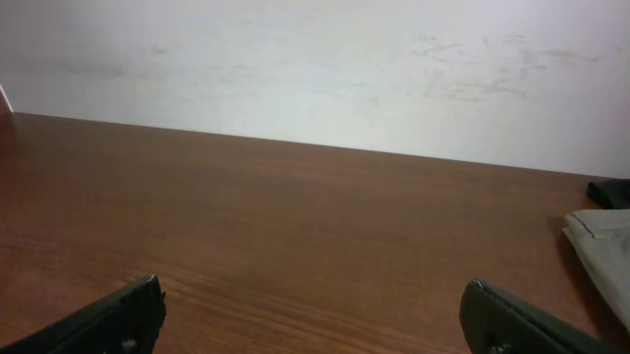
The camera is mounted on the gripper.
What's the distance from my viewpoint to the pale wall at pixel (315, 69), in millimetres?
595 millimetres.
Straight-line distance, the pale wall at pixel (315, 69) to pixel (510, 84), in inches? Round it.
13 inches.
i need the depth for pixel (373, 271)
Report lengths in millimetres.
344 millimetres.
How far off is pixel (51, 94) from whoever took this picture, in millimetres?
819 millimetres.
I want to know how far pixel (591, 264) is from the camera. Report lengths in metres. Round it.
0.32 metres.
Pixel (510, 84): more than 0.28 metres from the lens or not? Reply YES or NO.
YES.
